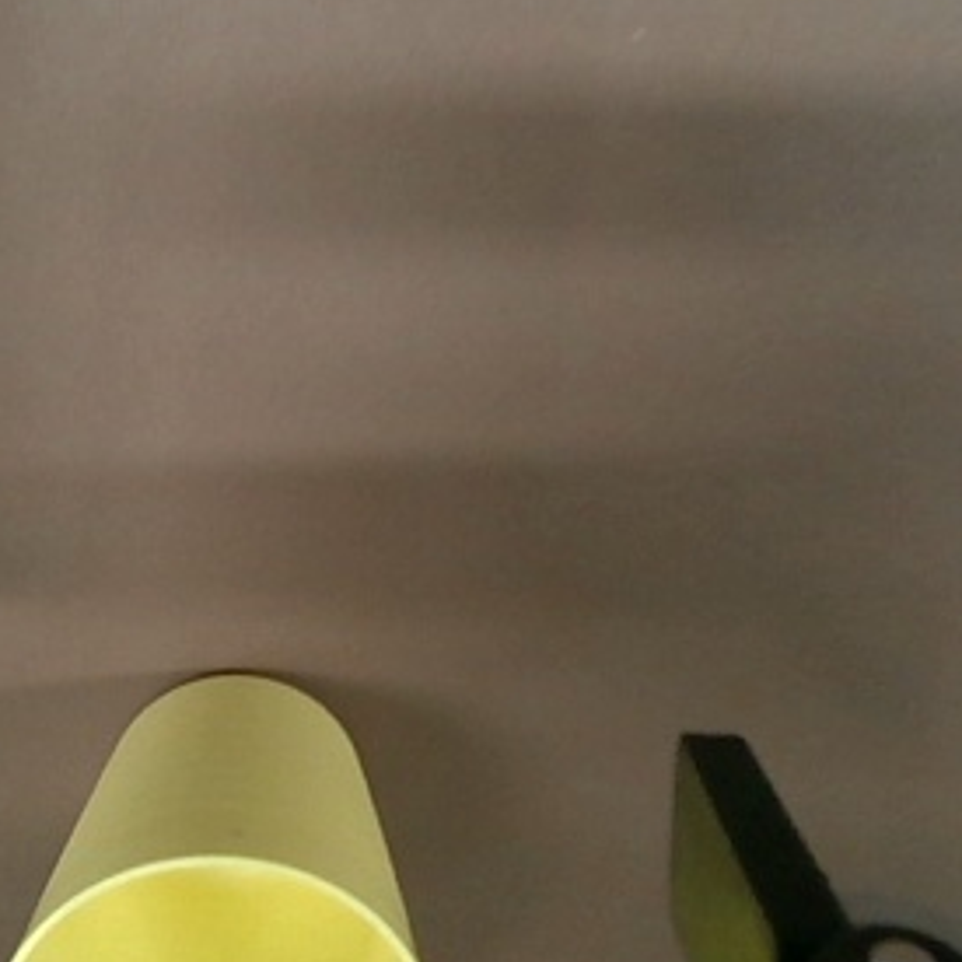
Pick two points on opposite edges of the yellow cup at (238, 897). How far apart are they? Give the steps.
Actual size ≈ 6.2 cm
Endpoints: (43, 897), (400, 897)
Size in pixels = 400 - 43 = 357 px
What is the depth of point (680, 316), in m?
0.286
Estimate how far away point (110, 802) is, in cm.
25.9
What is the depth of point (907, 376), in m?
0.291
